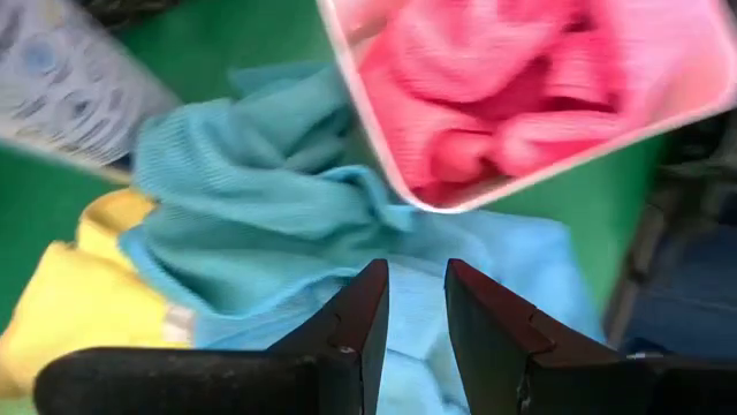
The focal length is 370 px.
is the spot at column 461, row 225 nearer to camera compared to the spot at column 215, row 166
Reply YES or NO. NO
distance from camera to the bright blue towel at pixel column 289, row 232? About 19.5 centimeters
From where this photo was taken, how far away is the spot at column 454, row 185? About 19.4 centimeters
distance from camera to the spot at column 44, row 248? About 22.6 centimeters
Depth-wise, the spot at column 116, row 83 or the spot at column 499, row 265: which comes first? The spot at column 116, row 83
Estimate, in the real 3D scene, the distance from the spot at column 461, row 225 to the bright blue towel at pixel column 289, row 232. About 11.7 centimeters
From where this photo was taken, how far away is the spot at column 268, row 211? About 18.1 centimeters
